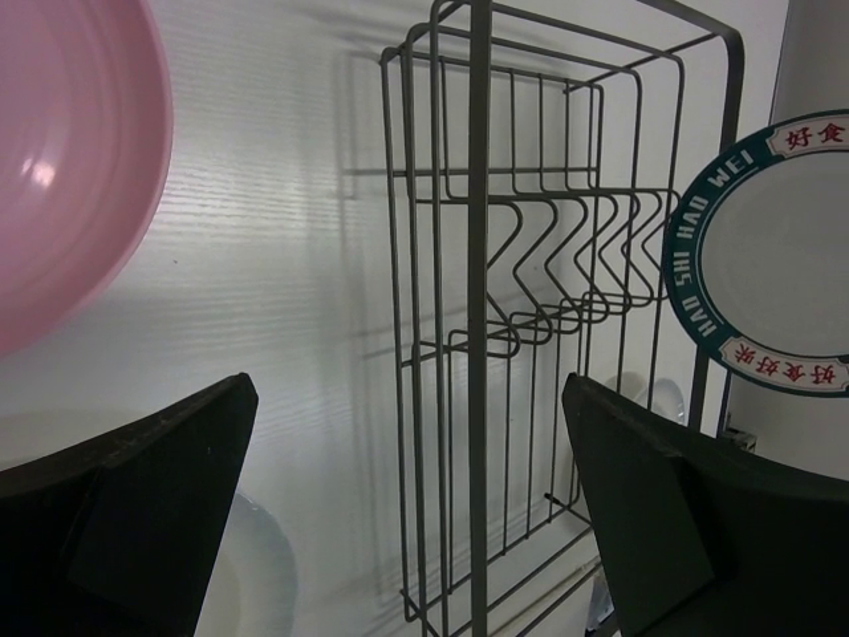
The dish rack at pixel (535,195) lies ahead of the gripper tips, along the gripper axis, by 225 mm.
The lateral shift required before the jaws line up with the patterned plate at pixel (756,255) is 219 mm right.
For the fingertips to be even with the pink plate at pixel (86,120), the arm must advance 108 mm.
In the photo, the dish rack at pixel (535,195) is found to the right of the gripper.
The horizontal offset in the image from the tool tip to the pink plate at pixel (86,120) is 126 mm left.
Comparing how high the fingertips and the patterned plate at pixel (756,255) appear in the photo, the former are lower.
